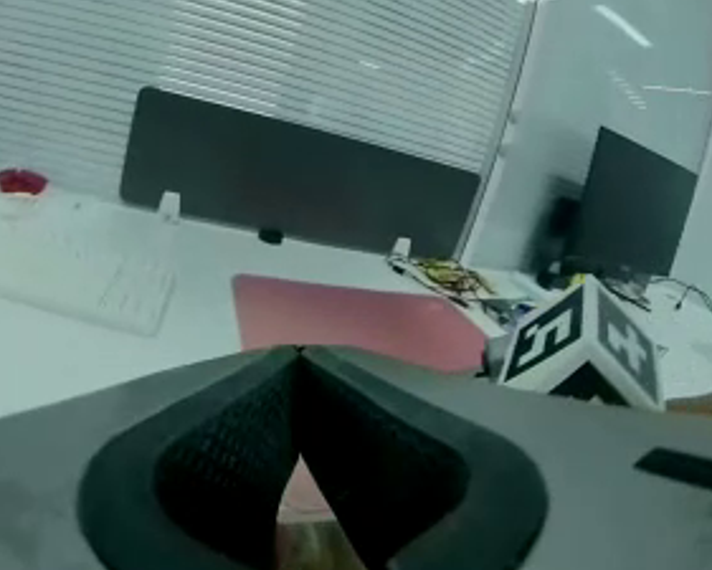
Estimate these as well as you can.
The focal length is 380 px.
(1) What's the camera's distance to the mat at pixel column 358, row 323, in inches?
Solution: ~24.1 in
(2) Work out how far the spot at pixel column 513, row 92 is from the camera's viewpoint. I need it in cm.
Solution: ~87.3 cm
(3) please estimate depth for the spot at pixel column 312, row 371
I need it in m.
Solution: ~0.109 m
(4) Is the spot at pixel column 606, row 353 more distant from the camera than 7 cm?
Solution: yep
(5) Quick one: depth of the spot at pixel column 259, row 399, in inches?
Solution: ~3.8 in
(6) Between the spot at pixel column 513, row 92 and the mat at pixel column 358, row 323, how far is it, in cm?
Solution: ~71.3 cm
